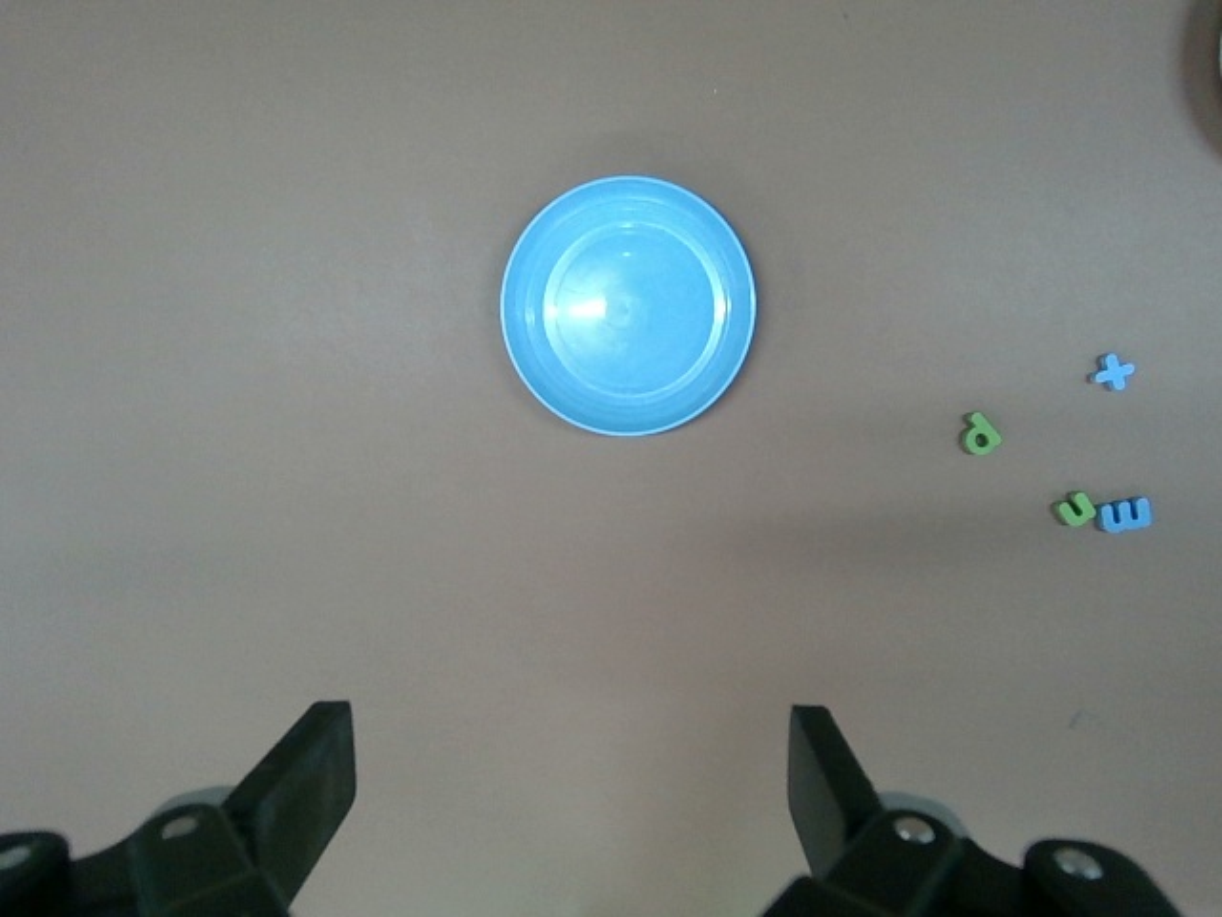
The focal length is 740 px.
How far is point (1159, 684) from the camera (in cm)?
61.7
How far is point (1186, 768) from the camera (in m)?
0.626
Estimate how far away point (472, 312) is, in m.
0.610
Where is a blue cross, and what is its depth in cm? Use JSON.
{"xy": [1114, 373], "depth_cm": 58.1}
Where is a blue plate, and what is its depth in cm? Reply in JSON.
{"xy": [631, 287], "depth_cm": 59.6}
